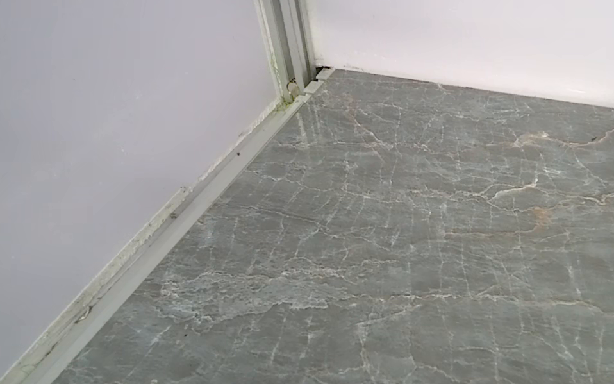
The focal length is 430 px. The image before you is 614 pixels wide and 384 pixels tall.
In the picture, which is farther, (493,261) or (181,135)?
(181,135)

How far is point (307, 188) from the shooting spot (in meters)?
0.327

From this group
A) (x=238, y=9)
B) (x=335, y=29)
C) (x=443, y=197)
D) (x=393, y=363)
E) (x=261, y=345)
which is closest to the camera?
(x=393, y=363)

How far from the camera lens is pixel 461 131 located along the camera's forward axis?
1.139ft

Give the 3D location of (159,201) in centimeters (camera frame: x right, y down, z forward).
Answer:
(-10.5, 0.9, 37.4)

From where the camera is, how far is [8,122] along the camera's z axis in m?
0.288

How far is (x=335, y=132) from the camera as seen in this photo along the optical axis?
37.6cm

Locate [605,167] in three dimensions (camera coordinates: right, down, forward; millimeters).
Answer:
(219, -19, 280)

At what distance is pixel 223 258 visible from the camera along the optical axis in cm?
28.8

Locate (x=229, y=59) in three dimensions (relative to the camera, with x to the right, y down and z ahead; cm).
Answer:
(-6.2, -10.8, 42.7)

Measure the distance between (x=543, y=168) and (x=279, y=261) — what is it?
0.198 meters

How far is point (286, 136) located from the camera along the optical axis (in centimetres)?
38.2

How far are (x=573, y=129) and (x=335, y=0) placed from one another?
0.262 meters

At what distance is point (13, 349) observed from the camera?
289 mm

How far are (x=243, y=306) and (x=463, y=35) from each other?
314 millimetres

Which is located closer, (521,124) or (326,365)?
(326,365)

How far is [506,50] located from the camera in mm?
395

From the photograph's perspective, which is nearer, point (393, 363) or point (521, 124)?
point (393, 363)

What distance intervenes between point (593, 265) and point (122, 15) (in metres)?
0.338

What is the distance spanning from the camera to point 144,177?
36.2cm

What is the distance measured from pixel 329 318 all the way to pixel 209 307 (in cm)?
6.8

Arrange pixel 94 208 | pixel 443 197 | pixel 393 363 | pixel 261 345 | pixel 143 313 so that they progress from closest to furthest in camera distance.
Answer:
pixel 393 363
pixel 261 345
pixel 143 313
pixel 443 197
pixel 94 208

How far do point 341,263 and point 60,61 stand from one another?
0.196m
